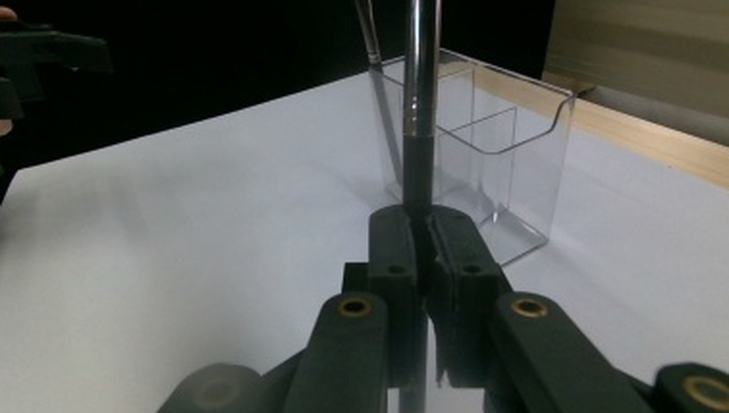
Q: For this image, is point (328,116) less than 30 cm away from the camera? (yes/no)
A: No
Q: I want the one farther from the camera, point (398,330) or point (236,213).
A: point (236,213)
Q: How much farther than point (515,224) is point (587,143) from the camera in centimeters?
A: 11
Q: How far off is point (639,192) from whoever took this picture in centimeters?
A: 30
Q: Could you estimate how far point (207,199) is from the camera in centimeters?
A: 37
